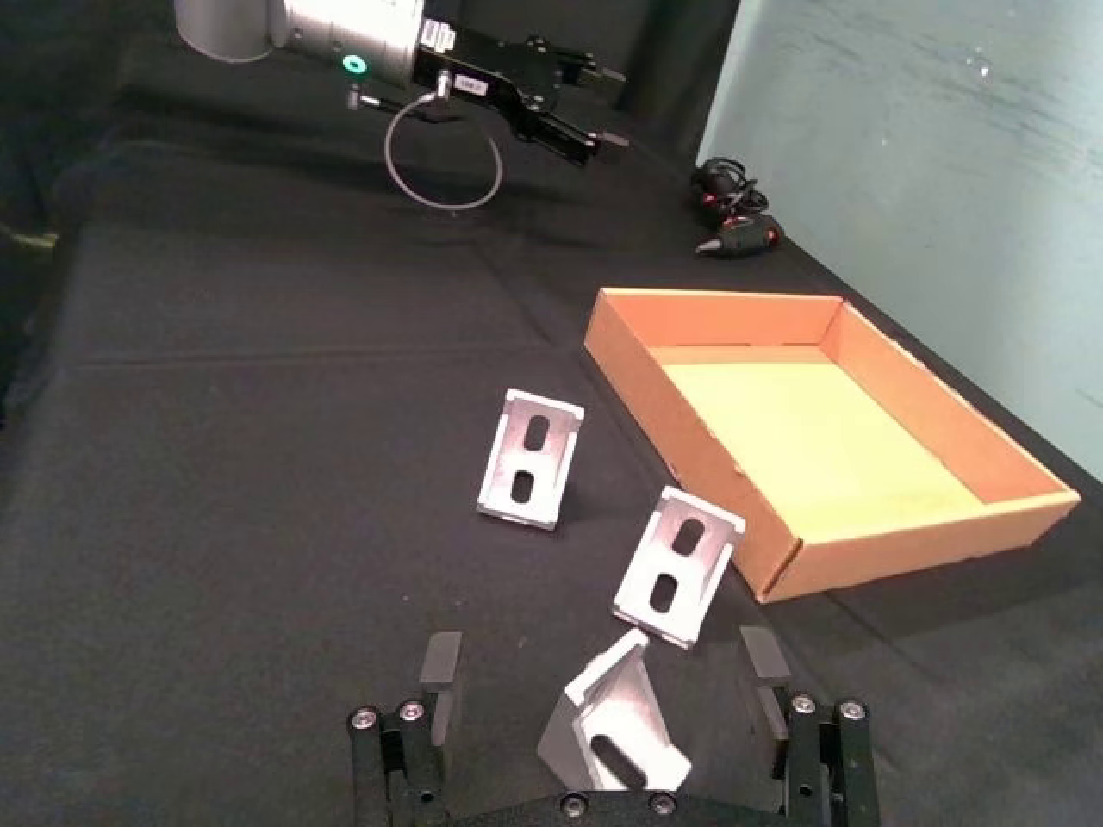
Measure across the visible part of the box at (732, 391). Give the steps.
Actual size ~ 23.0 cm
Edge pixels: (610, 288), (939, 564)
Size in pixels = sqrt((939 - 610)**2 + (564 - 288)**2) = 429 px
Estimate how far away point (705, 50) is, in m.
1.05
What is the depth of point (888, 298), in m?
0.91
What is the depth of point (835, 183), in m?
0.98
